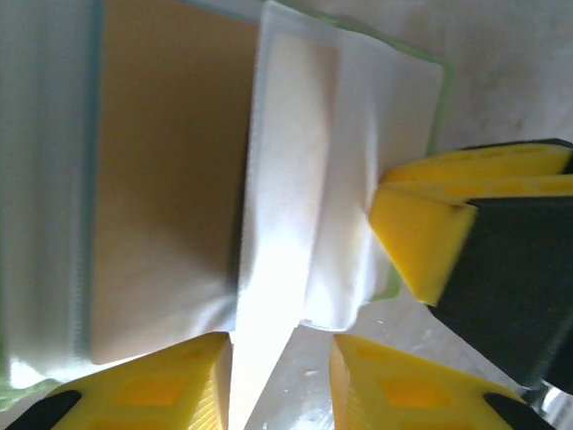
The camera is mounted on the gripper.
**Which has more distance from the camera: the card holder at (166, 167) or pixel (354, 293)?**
Pixel (354, 293)

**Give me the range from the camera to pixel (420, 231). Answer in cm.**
11.5cm

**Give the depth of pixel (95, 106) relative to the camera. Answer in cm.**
8.5cm

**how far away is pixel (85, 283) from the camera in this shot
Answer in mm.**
97mm

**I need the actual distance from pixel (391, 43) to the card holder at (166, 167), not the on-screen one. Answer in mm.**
90mm

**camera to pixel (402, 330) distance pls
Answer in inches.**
8.2in

